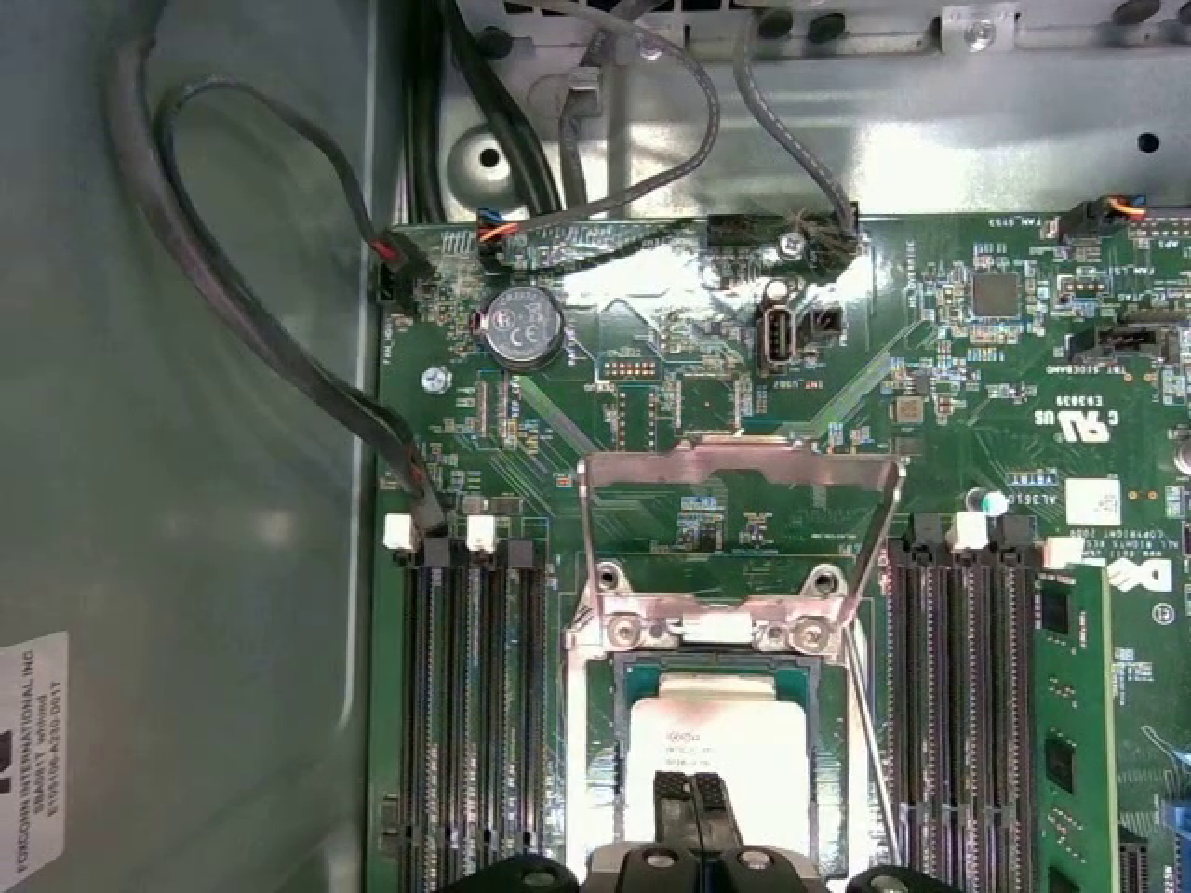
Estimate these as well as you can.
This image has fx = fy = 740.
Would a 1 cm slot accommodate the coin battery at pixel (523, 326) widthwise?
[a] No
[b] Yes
a
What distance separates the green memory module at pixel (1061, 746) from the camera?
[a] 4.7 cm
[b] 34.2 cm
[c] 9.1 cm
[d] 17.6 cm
d
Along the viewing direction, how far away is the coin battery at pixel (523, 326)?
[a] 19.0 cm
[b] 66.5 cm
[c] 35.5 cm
a
